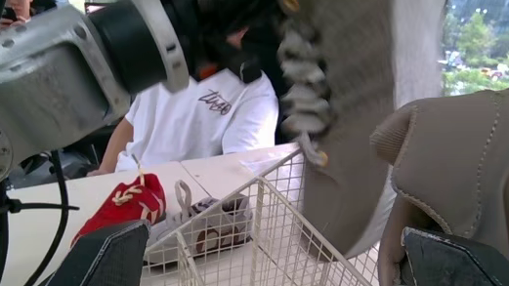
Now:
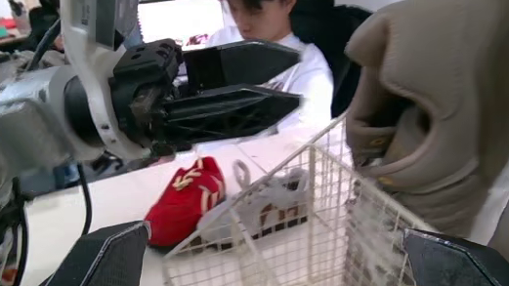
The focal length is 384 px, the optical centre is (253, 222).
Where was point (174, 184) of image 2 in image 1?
[113, 199]
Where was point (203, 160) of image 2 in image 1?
[145, 177]
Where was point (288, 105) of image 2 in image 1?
moved
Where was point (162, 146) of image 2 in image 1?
moved
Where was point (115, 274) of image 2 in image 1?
on the gripper
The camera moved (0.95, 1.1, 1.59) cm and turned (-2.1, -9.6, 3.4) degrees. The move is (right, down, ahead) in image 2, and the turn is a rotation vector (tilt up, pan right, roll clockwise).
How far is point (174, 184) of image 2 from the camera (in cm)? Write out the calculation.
Same point in image 1: (113, 199)
Lens distortion: small
With the camera's turn undone = (113, 199) rotated by (2.1, 9.6, -3.4) degrees = (181, 192)
Disparity in y = 192 - 184 = 8 px, too small to triangulate
Estimated depth ~ 56.0 cm
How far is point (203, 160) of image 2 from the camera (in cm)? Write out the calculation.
Same point in image 1: (145, 177)
Lens distortion: small
With the camera's turn undone = (145, 177) rotated by (2.1, 9.6, -3.4) degrees = (209, 169)
Disparity in y = 169 - 160 = 9 px, too small to triangulate
Estimated depth ~ 60.0 cm
